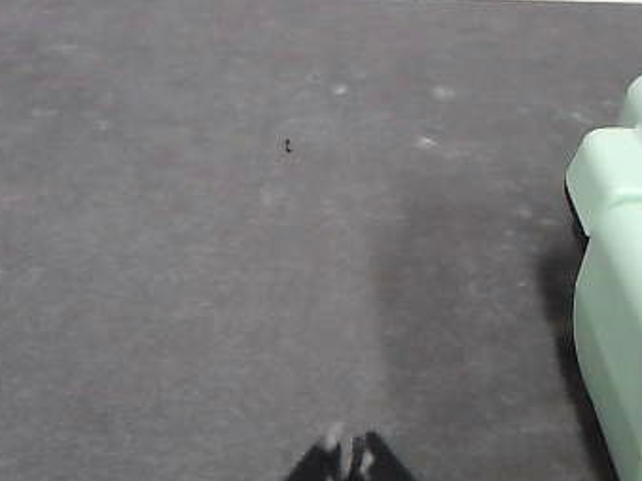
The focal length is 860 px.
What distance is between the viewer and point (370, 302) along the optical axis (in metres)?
0.342

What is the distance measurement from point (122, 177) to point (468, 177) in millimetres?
172

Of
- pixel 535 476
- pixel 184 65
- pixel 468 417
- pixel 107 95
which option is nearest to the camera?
pixel 535 476

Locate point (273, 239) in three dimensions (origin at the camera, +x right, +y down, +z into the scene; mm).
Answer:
(-21, 0, 378)

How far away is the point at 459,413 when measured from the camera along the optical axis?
0.290m

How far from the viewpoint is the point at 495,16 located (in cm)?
64.4

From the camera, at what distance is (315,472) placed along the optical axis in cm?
10.4

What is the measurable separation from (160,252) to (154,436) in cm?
10.7

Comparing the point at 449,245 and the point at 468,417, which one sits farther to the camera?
the point at 449,245

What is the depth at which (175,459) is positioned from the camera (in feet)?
0.886

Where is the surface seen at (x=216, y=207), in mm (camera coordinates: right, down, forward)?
(-48, -15, 401)

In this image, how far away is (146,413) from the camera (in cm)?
28.7

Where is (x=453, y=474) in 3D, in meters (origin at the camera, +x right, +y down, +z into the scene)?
(0.042, 0.074, 0.268)

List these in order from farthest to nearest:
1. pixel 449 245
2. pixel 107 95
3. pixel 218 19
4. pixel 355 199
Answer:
pixel 218 19 → pixel 107 95 → pixel 355 199 → pixel 449 245

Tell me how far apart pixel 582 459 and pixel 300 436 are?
0.299ft

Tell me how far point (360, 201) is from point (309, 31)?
24.1cm

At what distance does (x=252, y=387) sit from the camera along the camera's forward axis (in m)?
0.299

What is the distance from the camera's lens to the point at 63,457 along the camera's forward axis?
271mm

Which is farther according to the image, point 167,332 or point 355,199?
point 355,199

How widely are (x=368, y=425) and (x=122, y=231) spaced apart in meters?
0.155

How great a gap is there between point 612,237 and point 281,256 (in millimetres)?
152

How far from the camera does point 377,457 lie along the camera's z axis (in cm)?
10.6

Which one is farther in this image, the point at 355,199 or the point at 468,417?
the point at 355,199
